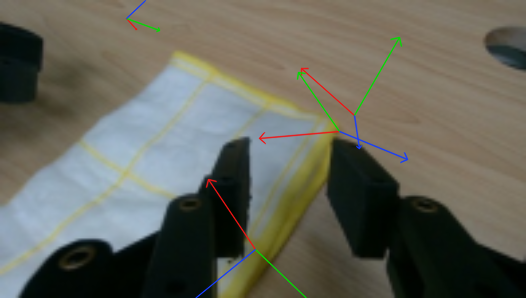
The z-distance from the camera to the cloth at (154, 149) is 15.8 centimetres.
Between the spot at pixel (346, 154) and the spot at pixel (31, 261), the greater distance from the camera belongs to the spot at pixel (31, 261).
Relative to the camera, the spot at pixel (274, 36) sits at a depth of 22.0 centimetres.
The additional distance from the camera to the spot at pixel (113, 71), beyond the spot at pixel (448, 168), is 6.0 centimetres.
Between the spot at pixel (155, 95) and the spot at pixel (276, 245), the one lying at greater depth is the spot at pixel (155, 95).
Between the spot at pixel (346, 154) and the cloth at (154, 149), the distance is 11.6 centimetres.
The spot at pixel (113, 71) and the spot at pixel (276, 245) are 18.3 centimetres apart.
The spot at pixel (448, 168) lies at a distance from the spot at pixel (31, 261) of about 22.6 centimetres.
